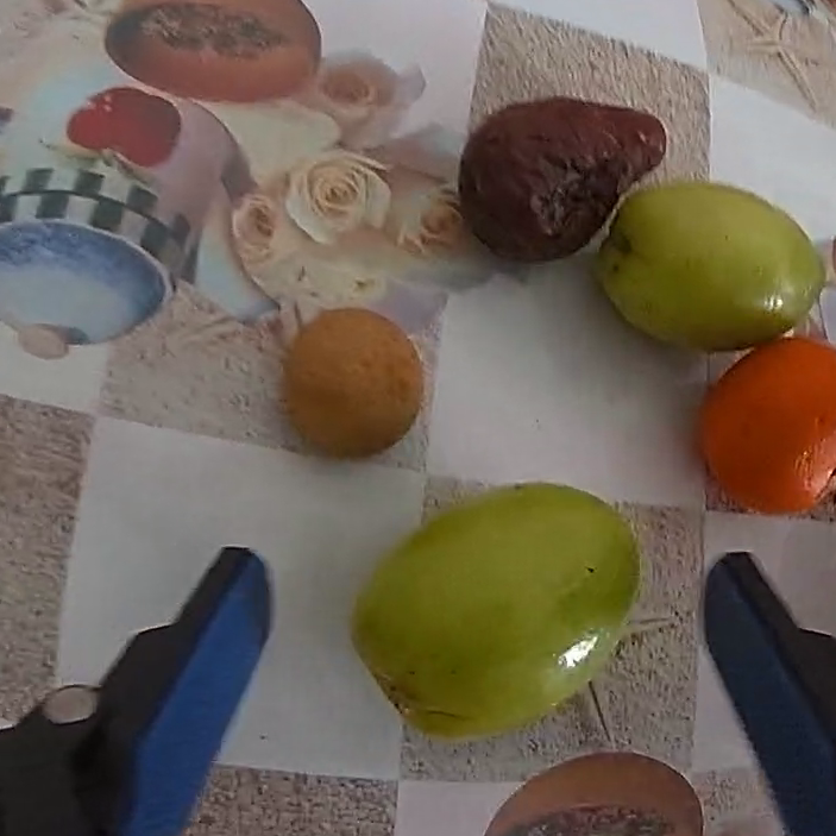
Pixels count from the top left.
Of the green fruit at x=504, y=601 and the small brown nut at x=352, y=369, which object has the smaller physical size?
the small brown nut
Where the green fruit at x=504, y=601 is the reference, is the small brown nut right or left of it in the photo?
left
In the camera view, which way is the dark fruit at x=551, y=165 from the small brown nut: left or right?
right
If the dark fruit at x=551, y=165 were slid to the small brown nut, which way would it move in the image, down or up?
down
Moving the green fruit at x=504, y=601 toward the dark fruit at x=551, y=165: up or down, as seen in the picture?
up
